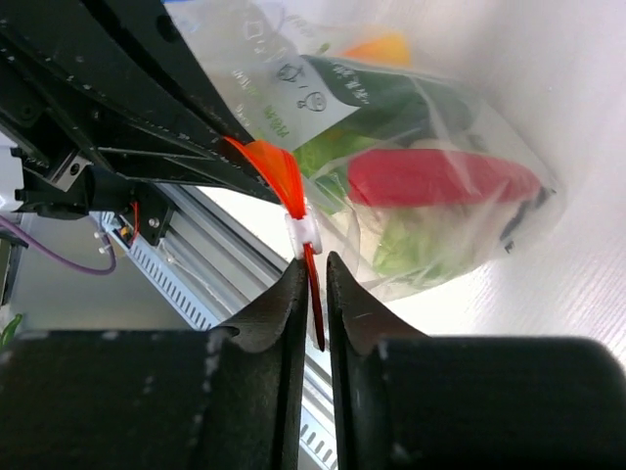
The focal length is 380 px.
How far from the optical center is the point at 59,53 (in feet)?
0.377

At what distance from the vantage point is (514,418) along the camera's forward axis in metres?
0.031

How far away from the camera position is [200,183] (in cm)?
19.6

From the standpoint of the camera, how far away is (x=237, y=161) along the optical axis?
170 mm

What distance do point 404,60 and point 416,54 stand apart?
0.014 metres

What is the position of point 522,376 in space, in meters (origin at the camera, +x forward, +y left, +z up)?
(0.033, -0.018, -0.012)

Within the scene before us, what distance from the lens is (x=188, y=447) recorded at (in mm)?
33

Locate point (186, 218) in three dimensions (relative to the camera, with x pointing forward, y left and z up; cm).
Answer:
(50.2, 17.2, 2.5)

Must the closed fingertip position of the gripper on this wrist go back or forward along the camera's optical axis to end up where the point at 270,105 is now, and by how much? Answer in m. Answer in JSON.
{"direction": "forward", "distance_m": 0.049}

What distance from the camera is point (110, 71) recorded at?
12.9cm

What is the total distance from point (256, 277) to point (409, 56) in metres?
0.277

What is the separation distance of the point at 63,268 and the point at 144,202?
0.889ft

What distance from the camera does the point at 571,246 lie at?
0.284 metres

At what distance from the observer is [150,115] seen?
0.143 metres

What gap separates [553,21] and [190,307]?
0.481 metres

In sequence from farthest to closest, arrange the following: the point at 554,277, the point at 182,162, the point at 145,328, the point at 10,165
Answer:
the point at 145,328, the point at 10,165, the point at 554,277, the point at 182,162

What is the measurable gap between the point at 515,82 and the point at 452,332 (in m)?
0.212

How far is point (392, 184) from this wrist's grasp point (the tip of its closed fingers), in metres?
0.086

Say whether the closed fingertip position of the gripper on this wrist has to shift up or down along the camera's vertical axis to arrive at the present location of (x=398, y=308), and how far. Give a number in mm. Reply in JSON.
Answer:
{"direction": "down", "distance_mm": 49}

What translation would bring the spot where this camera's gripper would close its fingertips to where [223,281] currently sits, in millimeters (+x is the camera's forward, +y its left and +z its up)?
(319, 114, -37)

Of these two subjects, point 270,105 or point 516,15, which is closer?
point 270,105

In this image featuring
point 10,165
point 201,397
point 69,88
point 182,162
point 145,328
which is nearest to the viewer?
point 201,397

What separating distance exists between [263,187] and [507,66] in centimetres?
24.6

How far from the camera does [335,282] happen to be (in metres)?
0.126

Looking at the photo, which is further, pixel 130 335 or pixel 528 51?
pixel 528 51

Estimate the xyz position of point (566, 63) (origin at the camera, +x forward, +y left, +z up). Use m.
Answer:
(0.285, -0.188, 0.131)

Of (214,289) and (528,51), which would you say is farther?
(214,289)
